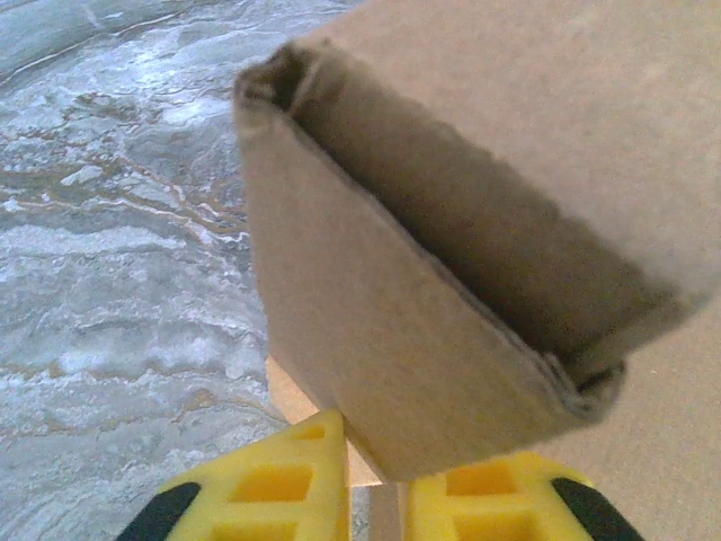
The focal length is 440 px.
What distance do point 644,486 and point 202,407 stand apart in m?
0.163

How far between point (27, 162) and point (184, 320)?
105 millimetres

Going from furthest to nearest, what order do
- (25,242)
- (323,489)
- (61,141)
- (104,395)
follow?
(61,141), (25,242), (104,395), (323,489)

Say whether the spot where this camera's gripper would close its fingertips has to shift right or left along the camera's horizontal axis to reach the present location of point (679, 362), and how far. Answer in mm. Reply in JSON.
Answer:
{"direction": "right", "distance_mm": 131}

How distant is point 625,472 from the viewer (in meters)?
0.162

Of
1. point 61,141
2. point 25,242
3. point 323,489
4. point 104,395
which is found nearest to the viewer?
point 323,489

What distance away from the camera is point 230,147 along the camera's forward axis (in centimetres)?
21.0

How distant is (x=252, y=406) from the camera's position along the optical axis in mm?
156

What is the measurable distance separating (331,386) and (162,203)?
14.6cm

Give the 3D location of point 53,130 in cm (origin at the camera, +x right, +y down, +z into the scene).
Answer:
(-14.3, -6.4, 20.0)

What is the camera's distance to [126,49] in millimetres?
232

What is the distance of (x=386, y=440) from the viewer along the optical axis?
0.073 metres

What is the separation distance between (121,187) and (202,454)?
119mm

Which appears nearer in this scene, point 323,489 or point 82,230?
point 323,489

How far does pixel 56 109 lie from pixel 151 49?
0.060 metres

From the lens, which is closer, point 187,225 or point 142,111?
point 187,225

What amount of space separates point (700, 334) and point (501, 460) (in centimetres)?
17.4

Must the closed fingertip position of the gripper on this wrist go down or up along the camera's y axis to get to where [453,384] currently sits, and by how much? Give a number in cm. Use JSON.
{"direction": "up", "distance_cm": 2.2}

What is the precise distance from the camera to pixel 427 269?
43 mm

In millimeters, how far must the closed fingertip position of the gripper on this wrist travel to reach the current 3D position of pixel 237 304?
98

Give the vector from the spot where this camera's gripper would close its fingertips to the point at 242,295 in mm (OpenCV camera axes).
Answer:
(-50, -25, 82)

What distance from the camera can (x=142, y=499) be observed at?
0.137 m

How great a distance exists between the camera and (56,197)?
184 millimetres

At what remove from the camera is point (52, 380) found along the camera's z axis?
0.150 meters

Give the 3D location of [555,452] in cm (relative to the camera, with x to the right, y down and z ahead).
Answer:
(7.0, 6.6, 16.1)

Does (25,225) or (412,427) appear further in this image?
(25,225)

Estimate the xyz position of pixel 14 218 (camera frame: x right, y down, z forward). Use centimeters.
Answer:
(-14.2, -2.1, 17.7)
